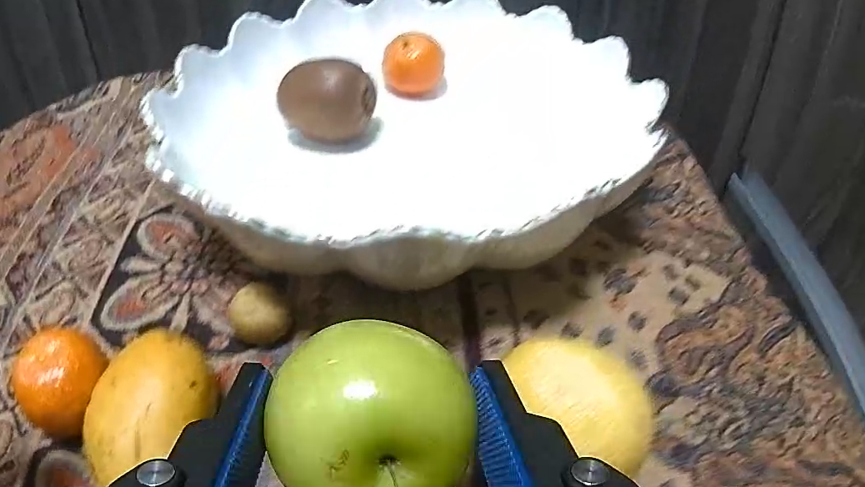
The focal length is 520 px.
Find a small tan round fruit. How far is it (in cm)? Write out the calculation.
Pixel: (258, 310)
Edge pixels: (243, 287), (274, 343)
Size in the image = √((274 - 243)² + (343 - 287)²) = 64 px
Actual size ≈ 2.7 cm
Distance from the camera = focal length × actual size / size in the image = 520 × 2.7 / 64 = 21.9 cm
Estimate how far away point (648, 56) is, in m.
0.55
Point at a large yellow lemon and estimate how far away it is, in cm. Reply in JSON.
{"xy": [568, 381], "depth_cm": 13.9}
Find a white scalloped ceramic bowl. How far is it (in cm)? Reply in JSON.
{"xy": [536, 137], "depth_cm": 30.6}
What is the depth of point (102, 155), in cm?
34.0
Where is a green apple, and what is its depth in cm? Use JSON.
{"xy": [369, 412], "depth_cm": 9.3}
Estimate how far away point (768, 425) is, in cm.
15.9
